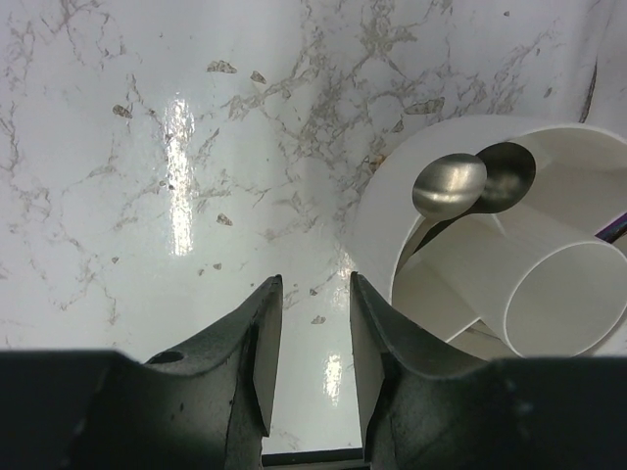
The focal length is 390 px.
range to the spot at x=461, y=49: 9.3 inches
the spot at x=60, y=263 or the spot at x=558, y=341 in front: the spot at x=558, y=341
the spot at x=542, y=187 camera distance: 8.5 inches
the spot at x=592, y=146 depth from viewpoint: 7.0 inches
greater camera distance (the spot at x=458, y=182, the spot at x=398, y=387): the spot at x=458, y=182
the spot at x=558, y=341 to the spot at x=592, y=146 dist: 3.7 inches
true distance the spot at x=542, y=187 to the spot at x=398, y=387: 7.7 inches
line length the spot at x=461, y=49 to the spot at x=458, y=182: 5.0 inches
